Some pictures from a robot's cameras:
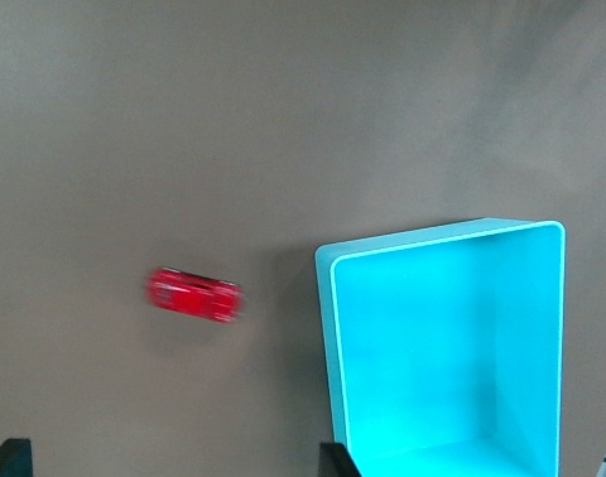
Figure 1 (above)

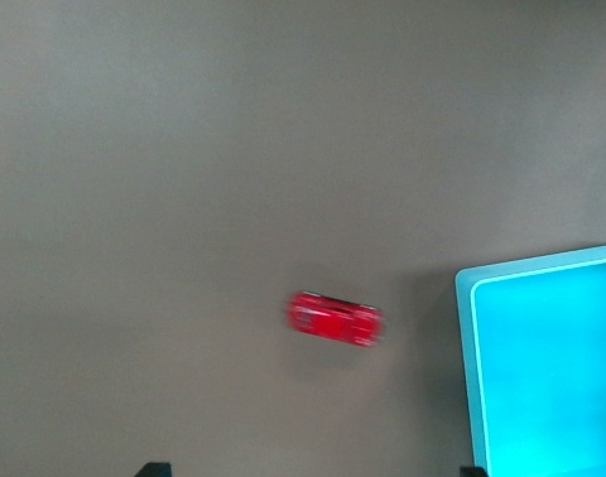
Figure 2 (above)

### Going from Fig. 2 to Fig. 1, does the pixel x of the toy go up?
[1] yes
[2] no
2

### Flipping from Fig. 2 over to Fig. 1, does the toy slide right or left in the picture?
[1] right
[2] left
2

